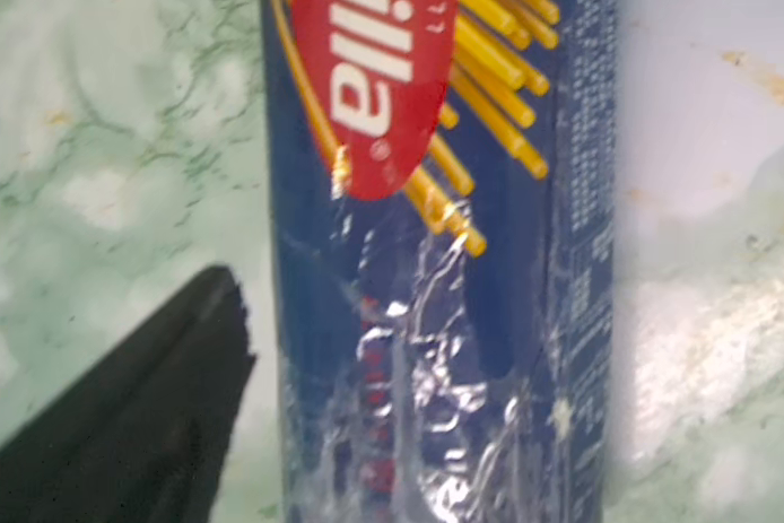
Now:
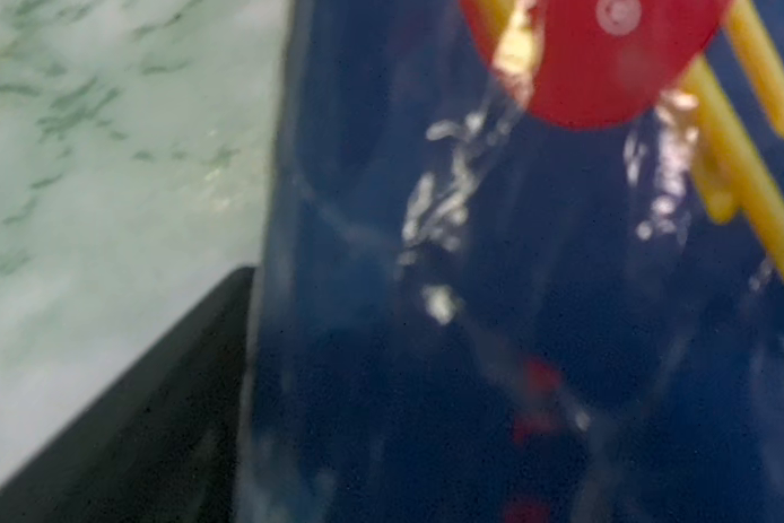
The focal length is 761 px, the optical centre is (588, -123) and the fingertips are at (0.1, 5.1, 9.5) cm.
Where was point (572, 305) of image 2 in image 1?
[378, 273]
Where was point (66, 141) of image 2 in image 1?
[198, 181]
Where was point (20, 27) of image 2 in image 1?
[166, 122]
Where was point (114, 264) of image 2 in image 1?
[234, 244]
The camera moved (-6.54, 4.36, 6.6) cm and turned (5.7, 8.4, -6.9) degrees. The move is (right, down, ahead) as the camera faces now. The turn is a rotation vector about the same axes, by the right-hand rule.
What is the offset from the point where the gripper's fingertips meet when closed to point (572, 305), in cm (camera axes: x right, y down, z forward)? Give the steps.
Match in image 1: (378, 273)
Lens distortion: small
With the camera's turn undone = (378, 273) rotated by (-5.7, -8.4, 6.9) degrees = (177, 364)
Parallax in x = 177 - 572 = -395 px
Pixels from centre = 177 - 588 = -411 px
Depth = (focal length * move right - pixels from centre * move ahead) / parallax = (761 * (-6.54) - (-411) * 6.6) / (-395) = (-4976.94 - (-2712.6)) / (-395) = -2264.34 / (-395) = 5.7 cm
Right of the camera ~ -0.1 cm
Down from the camera ~ 3.0 cm
Offset = (right, down, depth) - fingertips = (-0.1, 3.0, 5.7) - (0.1, 5.1, 9.5) = (-0.2, -2.1, -3.8) cm
If I closed now, would that point be between the fingertips? no
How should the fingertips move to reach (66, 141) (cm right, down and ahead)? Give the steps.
Match in image 1: (198, 181)
Lens distortion: small, but non-square pixels can throw off triangulation
Estimated depth ~ 11.0 cm
Right of the camera ~ -7.6 cm
Down from the camera ~ 3.6 cm
Offset = (right, down, depth) - fingertips = (-7.6, 3.6, 11.0) - (0.1, 5.1, 9.5) = (-7.7, -1.5, 1.5) cm
If I closed now, would that point be between the fingertips? no
